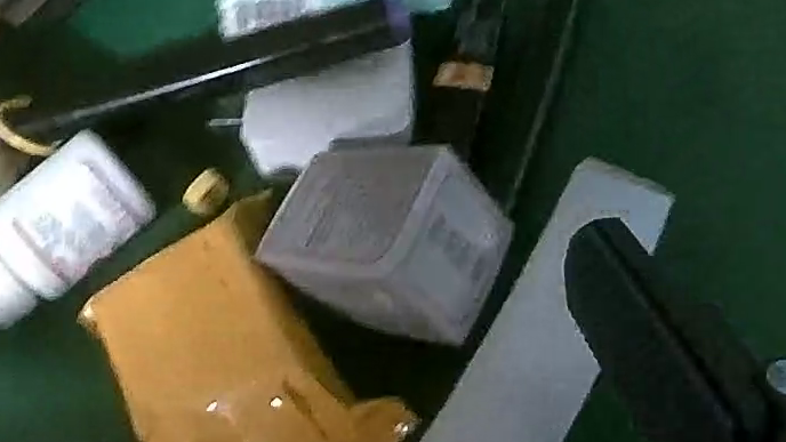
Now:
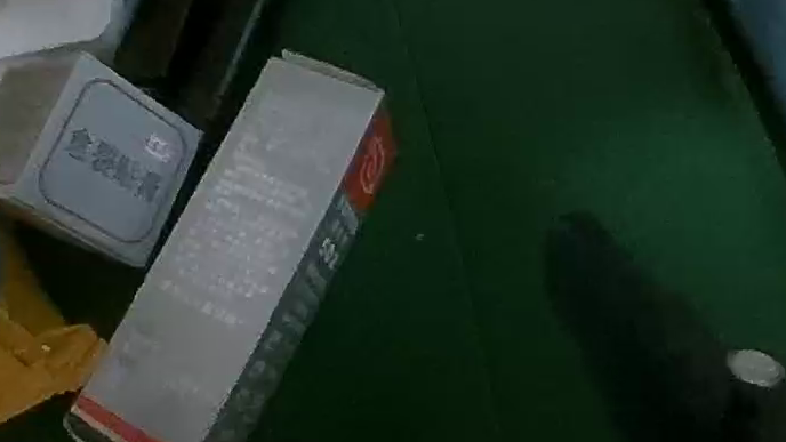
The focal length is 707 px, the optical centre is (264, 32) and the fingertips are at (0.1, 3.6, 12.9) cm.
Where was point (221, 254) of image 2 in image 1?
[550, 333]
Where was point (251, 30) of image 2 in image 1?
[536, 134]
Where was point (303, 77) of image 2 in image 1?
[609, 182]
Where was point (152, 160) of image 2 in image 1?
[482, 247]
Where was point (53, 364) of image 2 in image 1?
[362, 438]
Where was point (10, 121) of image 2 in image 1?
[349, 204]
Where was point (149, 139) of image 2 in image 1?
[482, 229]
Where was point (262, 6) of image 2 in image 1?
[543, 114]
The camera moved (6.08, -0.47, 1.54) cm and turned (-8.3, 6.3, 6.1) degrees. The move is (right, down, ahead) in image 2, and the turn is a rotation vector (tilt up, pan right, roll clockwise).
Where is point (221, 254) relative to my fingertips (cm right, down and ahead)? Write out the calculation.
In image 1: (550, 333)
Lens distortion: too large to triangulate
Depth by eye ~ 13.5 cm
Right of the camera ~ -0.9 cm
Down from the camera ~ 4.4 cm
Offset = (right, down, depth) - fingertips = (-0.9, 4.4, 13.5) - (0.1, 3.6, 12.9) = (-1.0, 0.8, 0.6) cm
Would closing now pinch that exact spot? yes
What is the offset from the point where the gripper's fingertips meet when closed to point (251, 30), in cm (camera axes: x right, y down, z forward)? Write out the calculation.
In image 1: (536, 134)
Lens distortion: too large to triangulate
Depth by eye ~ 18.5 cm
Right of the camera = (x - centre x) * depth / focal length = (251 - 264) * 18.5 / 707 = -0.3 cm
Down from the camera = (y - centre y) * depth / focal length = (30 - 32) * 18.5 / 707 = -0.1 cm
Offset = (right, down, depth) - fingertips = (-0.3, -0.1, 18.5) - (0.1, 3.6, 12.9) = (-0.4, -3.7, 5.6) cm
Would closing now pinch that exact spot? no
